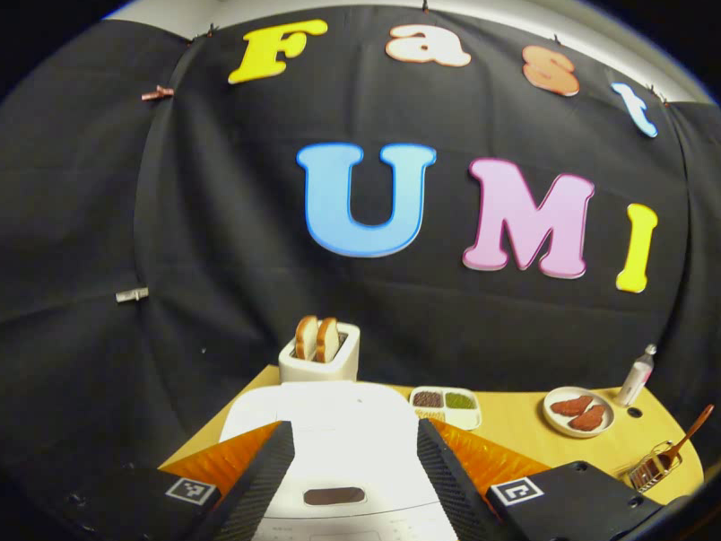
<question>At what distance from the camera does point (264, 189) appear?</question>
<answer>70.3 centimeters</answer>
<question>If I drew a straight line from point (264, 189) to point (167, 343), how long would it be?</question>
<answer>62.0 centimeters</answer>
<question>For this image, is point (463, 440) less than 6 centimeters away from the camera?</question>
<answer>no</answer>
